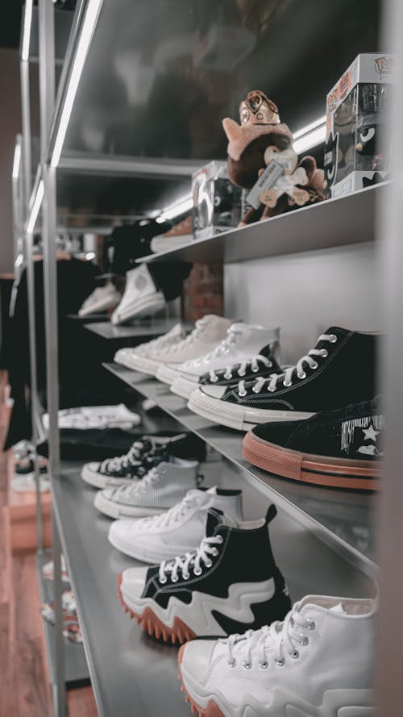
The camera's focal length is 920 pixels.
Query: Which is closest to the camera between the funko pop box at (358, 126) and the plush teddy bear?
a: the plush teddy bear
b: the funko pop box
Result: b
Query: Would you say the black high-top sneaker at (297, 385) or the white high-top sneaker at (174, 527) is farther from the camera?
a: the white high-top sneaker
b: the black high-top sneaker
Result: a
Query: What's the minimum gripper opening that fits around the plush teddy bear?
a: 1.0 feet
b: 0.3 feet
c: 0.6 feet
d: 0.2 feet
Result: b
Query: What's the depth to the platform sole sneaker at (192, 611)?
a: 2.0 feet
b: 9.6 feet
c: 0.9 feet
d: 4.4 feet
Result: d
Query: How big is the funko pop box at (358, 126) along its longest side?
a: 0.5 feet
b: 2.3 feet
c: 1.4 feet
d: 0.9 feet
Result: a
